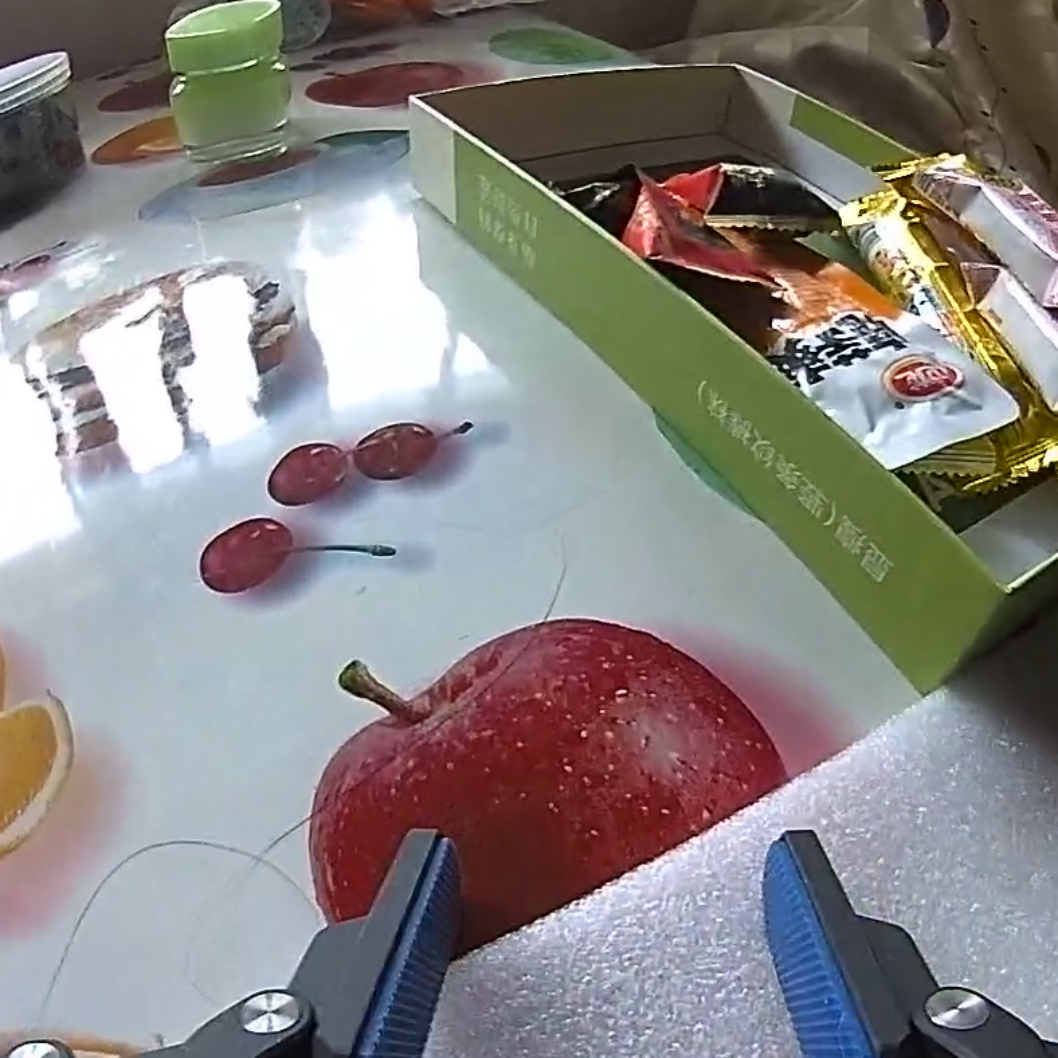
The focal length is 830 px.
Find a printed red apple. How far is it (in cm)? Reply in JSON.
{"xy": [551, 771], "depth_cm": 14.1}
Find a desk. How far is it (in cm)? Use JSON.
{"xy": [101, 496], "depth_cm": 16.6}
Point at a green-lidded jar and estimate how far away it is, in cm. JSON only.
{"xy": [228, 79], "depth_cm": 25.4}
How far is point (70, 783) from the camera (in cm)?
12.8
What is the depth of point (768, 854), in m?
0.12
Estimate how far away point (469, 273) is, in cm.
22.6
